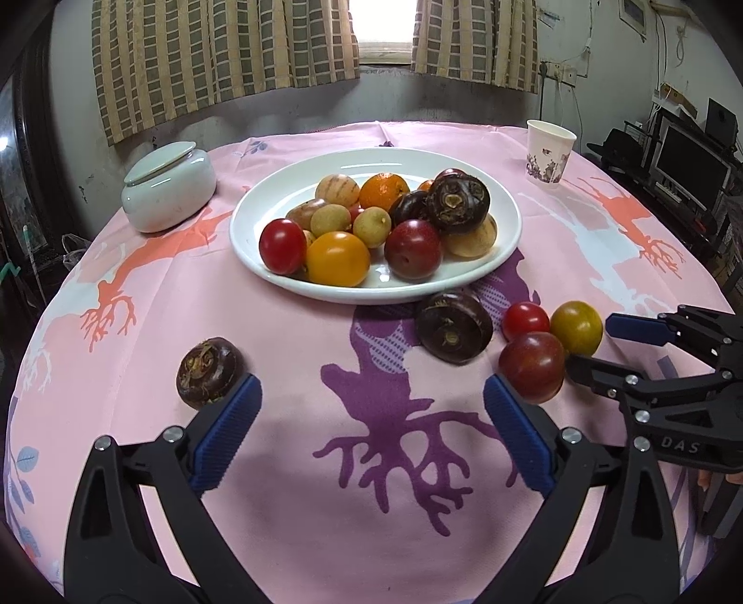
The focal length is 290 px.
Q: I need to know which is nearer the camera, the white plate or the lone mangosteen at x=210, y=373.
A: the lone mangosteen
Q: I need to know which is nearer the camera, the lidded white jar or the dark mangosteen at x=459, y=198.
A: the dark mangosteen
Q: How far would I have to move to get from the dark mangosteen at x=459, y=198 to the mandarin at x=385, y=190 in a straight line? Roughly is fine.
A: 7 centimeters
